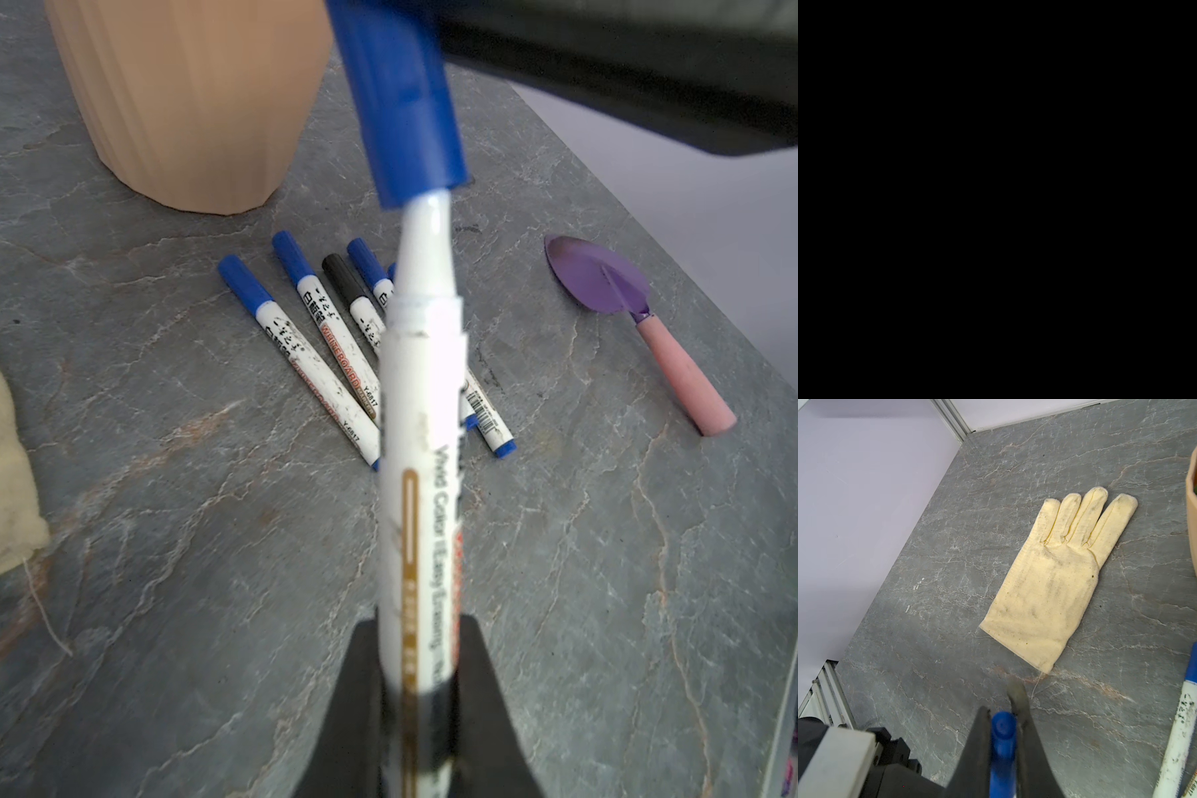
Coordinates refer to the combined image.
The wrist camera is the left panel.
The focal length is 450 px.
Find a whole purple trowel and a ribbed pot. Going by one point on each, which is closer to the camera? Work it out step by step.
Whole purple trowel: pixel (609, 284), depth ~ 37.1 cm
Ribbed pot: pixel (188, 90), depth ~ 19.4 cm
Depths: 19.4 < 37.1
Closer: ribbed pot
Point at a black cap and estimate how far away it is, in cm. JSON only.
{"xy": [342, 277], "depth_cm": 27.2}
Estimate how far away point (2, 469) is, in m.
0.159
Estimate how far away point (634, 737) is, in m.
0.216
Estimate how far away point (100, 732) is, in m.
0.145
